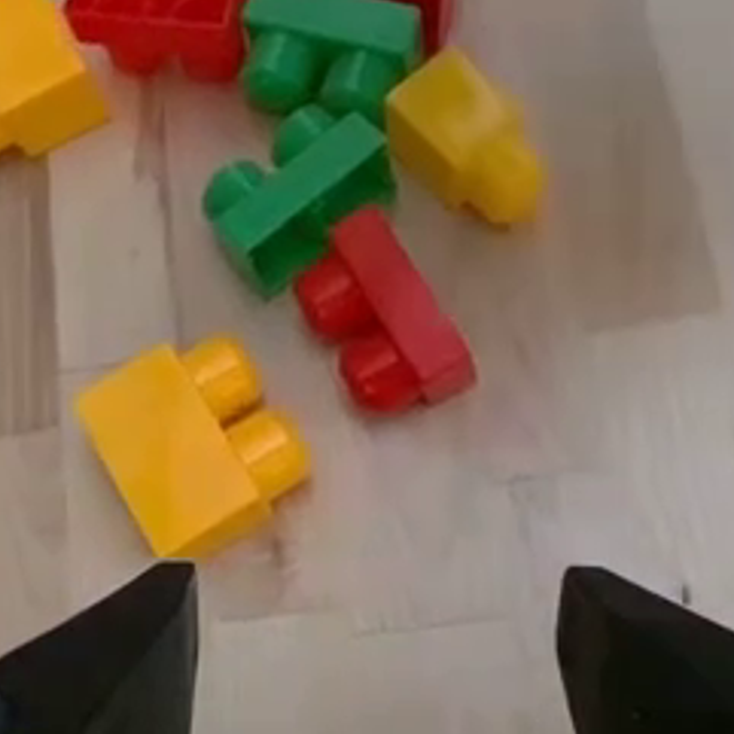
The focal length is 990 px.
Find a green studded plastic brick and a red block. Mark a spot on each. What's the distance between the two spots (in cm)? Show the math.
Green studded plastic brick: pixel (336, 41), depth: about 34.7 cm
Red block: pixel (363, 290), depth: about 32.0 cm
Difference across the image: about 9.3 cm
Depth difference = 34.7 - 32.0 = 2.7 cm
Distance = sqrt(difference across the image^2 + depth difference^2) = sqrt(9.3^2 + 2.7^2) = 9.7 cm
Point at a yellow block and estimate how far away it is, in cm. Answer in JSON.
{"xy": [31, 102], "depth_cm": 36.1}
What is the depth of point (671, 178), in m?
0.348
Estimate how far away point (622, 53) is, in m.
0.365
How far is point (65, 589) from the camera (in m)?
0.336
